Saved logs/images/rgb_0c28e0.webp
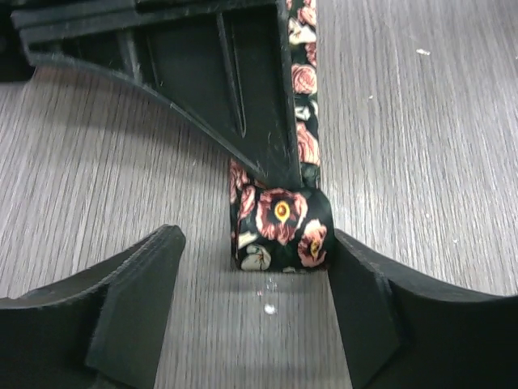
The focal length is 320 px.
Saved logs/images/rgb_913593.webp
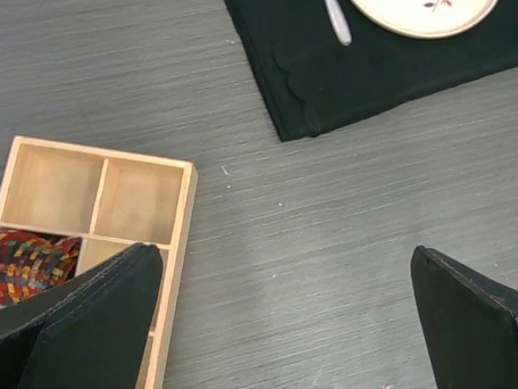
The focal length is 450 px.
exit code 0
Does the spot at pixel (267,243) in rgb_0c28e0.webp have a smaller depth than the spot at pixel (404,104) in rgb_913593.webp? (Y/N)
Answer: Y
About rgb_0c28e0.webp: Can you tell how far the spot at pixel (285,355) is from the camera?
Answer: 14.0cm
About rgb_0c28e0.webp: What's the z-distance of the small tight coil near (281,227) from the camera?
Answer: 12.7cm
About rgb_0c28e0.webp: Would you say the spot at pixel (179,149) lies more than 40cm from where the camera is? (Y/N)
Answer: N
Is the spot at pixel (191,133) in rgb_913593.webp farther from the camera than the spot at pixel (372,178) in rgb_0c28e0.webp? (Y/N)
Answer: Y
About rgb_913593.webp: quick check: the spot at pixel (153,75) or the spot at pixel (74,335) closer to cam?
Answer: the spot at pixel (74,335)
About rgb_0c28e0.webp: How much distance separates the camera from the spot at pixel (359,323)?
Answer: 10.3cm
